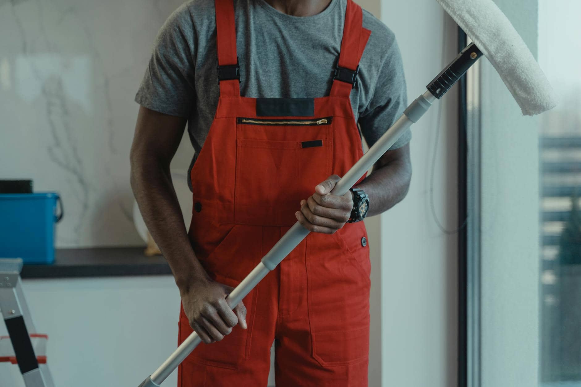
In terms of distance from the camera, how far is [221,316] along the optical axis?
0.83 metres

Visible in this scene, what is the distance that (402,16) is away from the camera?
159cm

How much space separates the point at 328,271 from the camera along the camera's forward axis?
0.90m

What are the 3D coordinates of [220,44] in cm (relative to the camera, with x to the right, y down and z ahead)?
(-12, -25, 88)

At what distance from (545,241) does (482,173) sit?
1.01ft

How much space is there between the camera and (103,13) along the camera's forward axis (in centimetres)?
213

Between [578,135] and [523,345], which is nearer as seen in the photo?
[578,135]

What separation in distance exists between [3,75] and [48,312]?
1.00 metres

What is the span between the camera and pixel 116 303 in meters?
1.76

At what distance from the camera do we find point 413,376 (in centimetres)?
167

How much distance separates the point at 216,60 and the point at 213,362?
0.51 meters

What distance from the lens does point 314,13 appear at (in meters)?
0.95

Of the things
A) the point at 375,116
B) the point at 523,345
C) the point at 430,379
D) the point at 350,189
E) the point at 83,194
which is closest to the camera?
the point at 350,189

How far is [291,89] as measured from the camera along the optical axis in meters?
0.93

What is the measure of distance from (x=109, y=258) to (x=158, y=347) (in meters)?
0.35

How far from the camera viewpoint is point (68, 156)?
2.14 meters

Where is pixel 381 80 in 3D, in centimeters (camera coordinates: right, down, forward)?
(17, -21, 99)

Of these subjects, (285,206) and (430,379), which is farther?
(430,379)

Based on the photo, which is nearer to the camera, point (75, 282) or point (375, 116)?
point (375, 116)

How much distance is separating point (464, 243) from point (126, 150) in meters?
1.36

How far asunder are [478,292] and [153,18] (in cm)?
161

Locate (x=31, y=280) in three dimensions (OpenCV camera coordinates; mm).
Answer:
(-842, 282, 1719)

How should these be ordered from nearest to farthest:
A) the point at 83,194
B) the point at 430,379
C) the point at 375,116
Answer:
1. the point at 375,116
2. the point at 430,379
3. the point at 83,194
